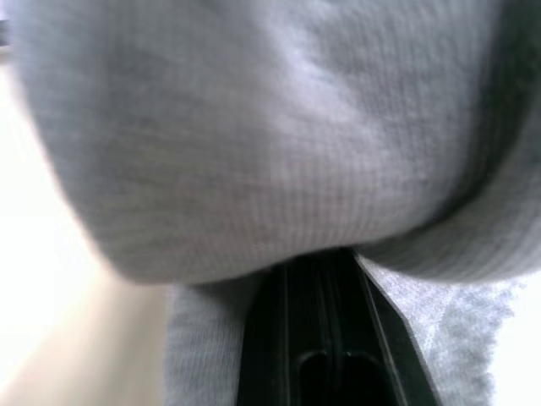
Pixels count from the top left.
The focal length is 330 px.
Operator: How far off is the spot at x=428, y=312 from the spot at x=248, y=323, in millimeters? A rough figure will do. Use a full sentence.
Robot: The straight-line distance between the spot at x=248, y=323 and the spot at x=428, y=312 is 49 mm.
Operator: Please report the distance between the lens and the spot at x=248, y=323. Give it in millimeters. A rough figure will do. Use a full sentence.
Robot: From the look of it, the spot at x=248, y=323 is 61 mm from the camera.
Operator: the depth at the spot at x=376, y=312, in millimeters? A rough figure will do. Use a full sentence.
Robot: Seen from the camera, the spot at x=376, y=312 lies at a depth of 61 mm.
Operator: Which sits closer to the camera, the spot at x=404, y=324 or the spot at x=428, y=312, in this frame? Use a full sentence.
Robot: From the camera's viewpoint, the closer of the spot at x=404, y=324 and the spot at x=428, y=312 is the spot at x=404, y=324.
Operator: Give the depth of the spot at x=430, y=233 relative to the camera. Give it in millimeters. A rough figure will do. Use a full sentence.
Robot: In camera coordinates, the spot at x=430, y=233 has a depth of 61 mm.
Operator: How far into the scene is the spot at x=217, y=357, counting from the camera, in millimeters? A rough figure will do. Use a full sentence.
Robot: The spot at x=217, y=357 has a depth from the camera of 71 mm.
